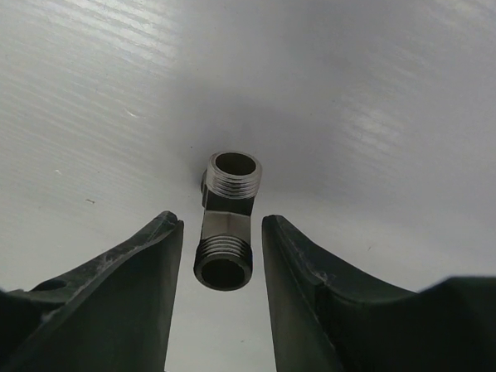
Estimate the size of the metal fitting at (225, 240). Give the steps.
True span ≈ 5.4 cm
Endpoints: (221, 290), (233, 151)
Apparent span = √((233 - 221)² + (290 - 151)²) = 140 px
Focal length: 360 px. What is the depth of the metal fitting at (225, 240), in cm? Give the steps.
Distance = focal length × true span / apparent span = 360 × 5.4 / 140 = 13.9 cm
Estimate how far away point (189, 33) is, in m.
0.129
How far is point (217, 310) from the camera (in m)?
0.226
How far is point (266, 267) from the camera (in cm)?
13.0
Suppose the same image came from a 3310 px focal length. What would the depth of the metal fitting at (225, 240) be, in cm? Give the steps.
Distance = focal length × true span / apparent span = 3310 × 5.4 / 140 = 127.7 cm
